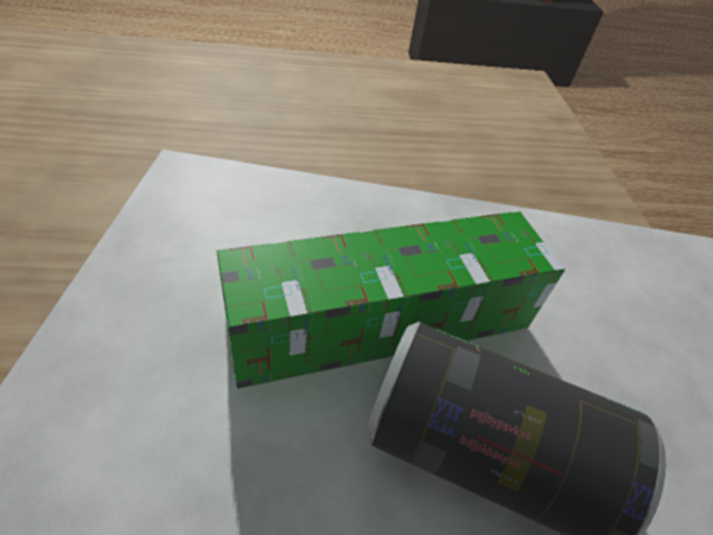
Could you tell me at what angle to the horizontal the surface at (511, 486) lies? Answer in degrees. 72 deg
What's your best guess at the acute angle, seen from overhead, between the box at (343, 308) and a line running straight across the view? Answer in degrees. 17 deg
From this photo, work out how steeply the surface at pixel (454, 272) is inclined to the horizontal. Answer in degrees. 0 deg
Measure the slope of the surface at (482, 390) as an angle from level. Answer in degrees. 10 deg
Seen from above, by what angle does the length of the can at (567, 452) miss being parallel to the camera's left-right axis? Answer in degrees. 23 deg
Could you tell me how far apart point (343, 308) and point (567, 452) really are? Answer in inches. 4.6 inches
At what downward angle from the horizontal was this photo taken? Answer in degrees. 47 deg
